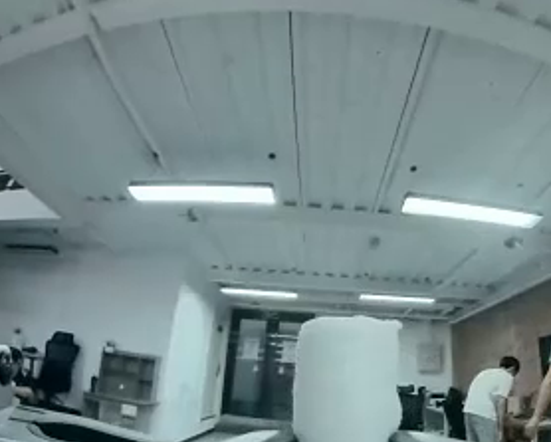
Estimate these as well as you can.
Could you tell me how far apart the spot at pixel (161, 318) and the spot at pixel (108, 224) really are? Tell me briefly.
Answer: Somewhere around 4.7 feet.
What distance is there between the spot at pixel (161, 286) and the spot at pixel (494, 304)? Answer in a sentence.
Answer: It comes to 16.6 feet.
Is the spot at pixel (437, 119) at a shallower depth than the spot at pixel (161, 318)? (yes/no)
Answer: yes
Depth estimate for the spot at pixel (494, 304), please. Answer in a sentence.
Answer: Its depth is about 12.3 feet.
